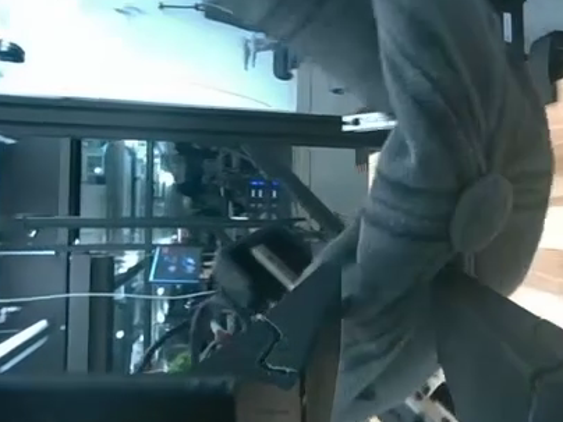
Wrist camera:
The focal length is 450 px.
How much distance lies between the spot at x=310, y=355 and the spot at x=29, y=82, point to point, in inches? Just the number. 184.3
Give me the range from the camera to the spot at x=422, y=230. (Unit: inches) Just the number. 3.7
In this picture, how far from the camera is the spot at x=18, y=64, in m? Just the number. 4.065
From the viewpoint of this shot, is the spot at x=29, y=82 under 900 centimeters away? Yes
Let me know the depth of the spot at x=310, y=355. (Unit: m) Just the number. 0.065
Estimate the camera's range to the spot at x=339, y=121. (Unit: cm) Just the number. 58.5
